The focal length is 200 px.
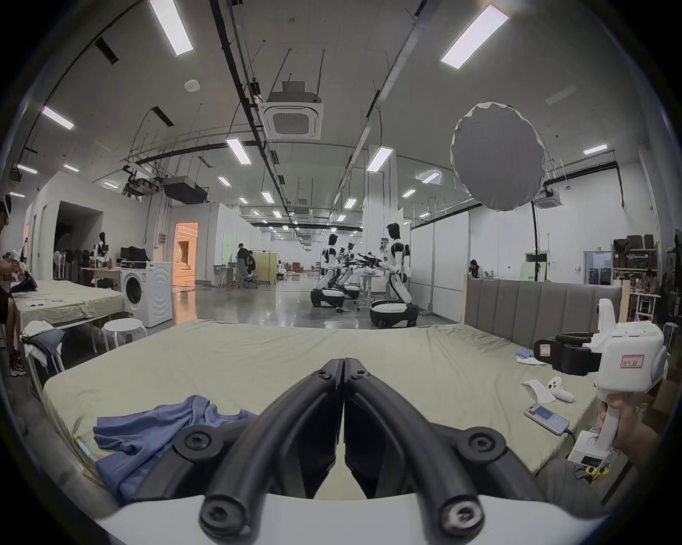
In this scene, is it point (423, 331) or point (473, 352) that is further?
point (423, 331)

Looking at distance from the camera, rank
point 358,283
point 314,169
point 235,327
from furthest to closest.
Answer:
point 314,169 > point 358,283 > point 235,327

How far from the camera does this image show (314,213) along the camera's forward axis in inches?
347.93

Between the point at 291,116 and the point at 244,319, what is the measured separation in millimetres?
3425

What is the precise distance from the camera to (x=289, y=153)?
677.7 centimetres

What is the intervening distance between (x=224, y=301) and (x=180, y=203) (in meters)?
5.372

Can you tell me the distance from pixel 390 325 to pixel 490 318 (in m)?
1.803

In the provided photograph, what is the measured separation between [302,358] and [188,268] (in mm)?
7996

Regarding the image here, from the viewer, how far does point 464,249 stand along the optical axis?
8.902ft

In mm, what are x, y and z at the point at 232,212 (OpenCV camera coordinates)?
(-4543, -2532, 7382)

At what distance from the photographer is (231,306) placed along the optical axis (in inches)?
154.06

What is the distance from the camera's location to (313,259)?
8.487 meters

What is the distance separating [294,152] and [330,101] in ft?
9.745

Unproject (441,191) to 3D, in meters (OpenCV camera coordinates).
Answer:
(4.812, -3.941, 8.414)

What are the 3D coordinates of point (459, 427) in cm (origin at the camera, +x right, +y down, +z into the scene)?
(28.9, 37.8, 34.2)

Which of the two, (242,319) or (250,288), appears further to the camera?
(250,288)

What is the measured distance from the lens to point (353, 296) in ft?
17.605

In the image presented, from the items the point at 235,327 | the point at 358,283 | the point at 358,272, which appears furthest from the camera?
the point at 358,283

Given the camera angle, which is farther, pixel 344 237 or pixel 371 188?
pixel 344 237

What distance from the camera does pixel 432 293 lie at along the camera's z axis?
3.644 m

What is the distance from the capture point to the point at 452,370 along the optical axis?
64.9 cm

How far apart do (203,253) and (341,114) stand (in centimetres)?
661.7

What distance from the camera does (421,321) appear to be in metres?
3.172
